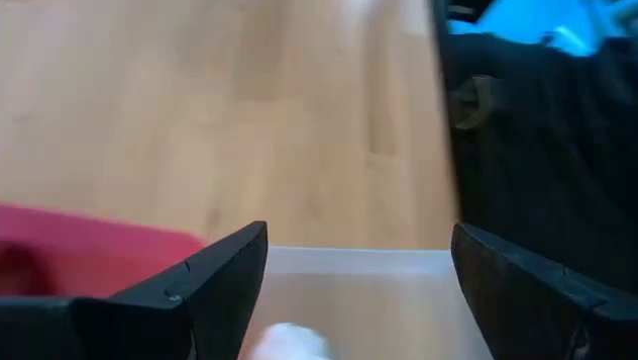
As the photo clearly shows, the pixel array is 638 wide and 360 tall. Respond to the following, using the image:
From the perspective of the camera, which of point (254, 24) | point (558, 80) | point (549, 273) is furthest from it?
point (558, 80)

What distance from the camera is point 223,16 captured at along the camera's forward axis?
14.24 inches

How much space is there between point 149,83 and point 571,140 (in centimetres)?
49.6

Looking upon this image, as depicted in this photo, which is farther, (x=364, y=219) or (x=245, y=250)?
(x=364, y=219)

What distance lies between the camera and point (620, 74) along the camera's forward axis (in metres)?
0.422

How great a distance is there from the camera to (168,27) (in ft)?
1.120

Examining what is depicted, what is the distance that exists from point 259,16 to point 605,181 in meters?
0.449

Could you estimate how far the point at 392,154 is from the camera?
338mm

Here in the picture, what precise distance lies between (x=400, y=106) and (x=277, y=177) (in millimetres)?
163

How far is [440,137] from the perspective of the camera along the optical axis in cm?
36.0

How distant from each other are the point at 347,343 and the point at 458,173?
0.665 feet

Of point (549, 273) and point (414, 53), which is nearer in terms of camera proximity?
point (549, 273)

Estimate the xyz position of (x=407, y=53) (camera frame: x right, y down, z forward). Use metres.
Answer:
(0.108, -0.155, 0.399)

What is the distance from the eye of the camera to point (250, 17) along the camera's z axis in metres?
0.369

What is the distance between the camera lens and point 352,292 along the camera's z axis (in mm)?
276

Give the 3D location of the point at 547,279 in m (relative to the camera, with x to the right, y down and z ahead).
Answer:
(0.048, 0.021, 0.068)

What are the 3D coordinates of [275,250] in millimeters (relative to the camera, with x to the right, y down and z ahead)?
(-37, 60, 277)

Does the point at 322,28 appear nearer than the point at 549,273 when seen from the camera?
No

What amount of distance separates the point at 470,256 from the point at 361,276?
0.208 metres

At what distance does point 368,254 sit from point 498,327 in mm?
217

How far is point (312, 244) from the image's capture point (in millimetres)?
286

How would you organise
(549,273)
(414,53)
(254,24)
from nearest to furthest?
(549,273) < (254,24) < (414,53)

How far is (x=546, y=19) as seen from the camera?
6.110ft
